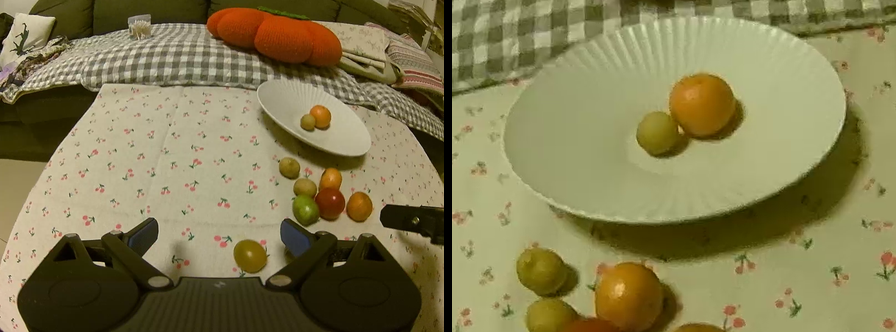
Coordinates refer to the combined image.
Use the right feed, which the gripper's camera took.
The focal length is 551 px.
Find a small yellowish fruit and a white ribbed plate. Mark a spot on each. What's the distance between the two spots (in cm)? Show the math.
Small yellowish fruit: pixel (658, 133), depth: about 33.0 cm
White ribbed plate: pixel (565, 151), depth: about 33.0 cm
Offset in the image plane: about 5.8 cm
Depth offset = 33.0 - 33.0 = 0.0 cm
Total distance = sqrt(offset in the image plane^2 + depth offset^2) = sqrt(5.8^2 + 0.0^2) = 5.8 cm
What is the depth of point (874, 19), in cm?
36.6
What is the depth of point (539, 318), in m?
0.26
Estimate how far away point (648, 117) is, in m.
0.33
